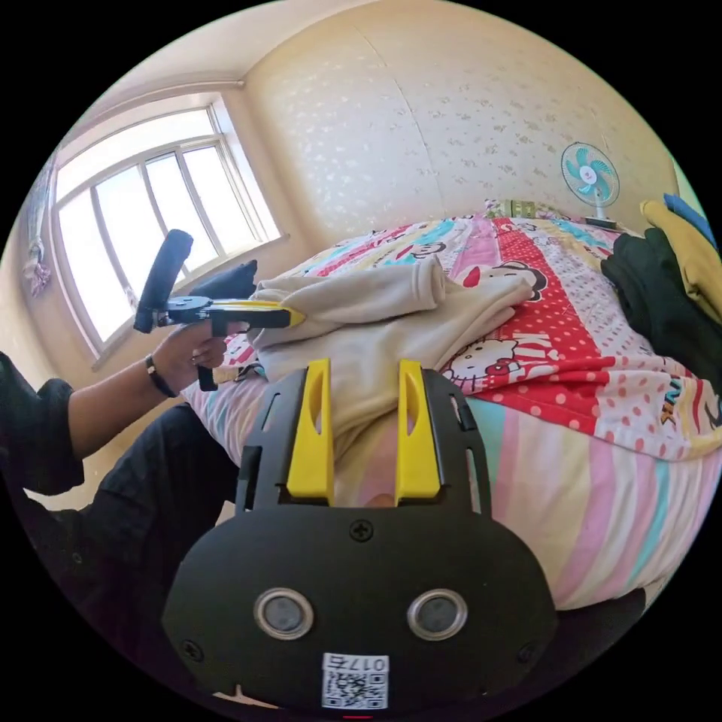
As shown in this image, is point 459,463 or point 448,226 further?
point 448,226

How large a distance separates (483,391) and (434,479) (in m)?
0.110

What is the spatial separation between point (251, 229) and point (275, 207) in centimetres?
30.9

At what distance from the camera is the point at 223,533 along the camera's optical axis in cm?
3.9

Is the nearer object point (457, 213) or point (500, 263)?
point (500, 263)

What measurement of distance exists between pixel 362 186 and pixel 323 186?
0.392 m

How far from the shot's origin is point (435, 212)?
1230mm

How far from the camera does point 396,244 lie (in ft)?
2.589

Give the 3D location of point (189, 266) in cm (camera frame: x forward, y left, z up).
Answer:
(121.7, 135.9, 79.5)

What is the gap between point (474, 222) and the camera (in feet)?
3.014

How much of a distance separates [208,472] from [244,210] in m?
2.148

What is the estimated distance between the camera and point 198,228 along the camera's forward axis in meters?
1.188

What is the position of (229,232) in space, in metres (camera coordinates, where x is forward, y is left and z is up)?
(1.418, 1.171, 1.194)

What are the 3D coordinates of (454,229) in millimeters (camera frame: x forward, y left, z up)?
(854, -455, 678)

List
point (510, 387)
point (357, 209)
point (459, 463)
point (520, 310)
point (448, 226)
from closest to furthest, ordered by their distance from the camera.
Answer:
1. point (459, 463)
2. point (510, 387)
3. point (520, 310)
4. point (448, 226)
5. point (357, 209)

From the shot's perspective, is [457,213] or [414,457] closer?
[414,457]

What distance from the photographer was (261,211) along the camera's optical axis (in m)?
1.522

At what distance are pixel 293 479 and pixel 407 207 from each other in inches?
70.07

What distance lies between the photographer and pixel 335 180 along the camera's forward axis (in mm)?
1348

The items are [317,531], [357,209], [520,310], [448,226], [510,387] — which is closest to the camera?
[317,531]

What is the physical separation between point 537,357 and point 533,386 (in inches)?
1.76

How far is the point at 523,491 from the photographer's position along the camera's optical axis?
8.6cm

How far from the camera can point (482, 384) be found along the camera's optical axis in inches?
5.72
